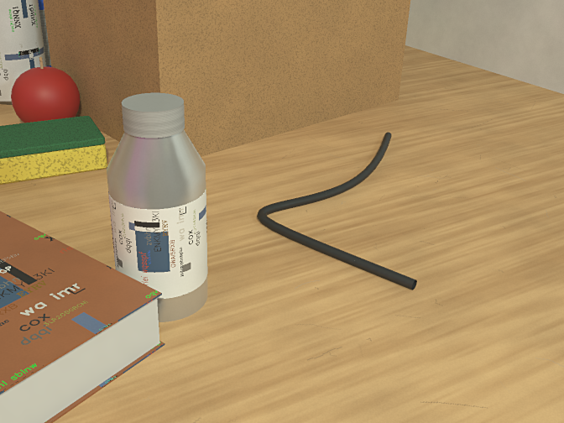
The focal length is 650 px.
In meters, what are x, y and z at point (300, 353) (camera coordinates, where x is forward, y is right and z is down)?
(0.325, 0.009, 0.071)

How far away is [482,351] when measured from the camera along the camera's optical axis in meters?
0.333

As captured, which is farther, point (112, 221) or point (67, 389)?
point (112, 221)

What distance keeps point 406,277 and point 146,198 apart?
16.1 centimetres

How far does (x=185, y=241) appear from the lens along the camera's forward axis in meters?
0.326

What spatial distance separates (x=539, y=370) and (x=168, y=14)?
343 mm

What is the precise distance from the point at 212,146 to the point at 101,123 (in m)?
0.115

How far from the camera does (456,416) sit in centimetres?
29.1

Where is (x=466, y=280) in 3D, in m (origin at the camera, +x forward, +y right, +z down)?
(0.391, 0.109, 0.041)

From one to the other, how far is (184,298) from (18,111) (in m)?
0.321

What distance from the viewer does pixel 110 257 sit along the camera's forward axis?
398 millimetres

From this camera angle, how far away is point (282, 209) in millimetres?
461

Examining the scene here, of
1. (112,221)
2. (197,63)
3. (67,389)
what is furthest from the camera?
(197,63)

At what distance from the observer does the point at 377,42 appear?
0.650 meters

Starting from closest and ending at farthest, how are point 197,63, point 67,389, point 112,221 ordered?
point 67,389 < point 112,221 < point 197,63

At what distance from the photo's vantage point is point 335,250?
405 millimetres

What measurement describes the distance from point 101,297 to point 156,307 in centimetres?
2.7

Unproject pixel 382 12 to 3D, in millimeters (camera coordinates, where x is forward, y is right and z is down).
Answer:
(638, 98, -195)

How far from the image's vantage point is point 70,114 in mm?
580

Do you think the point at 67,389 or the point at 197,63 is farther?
the point at 197,63

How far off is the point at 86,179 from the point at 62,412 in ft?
0.829

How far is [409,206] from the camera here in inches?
18.82
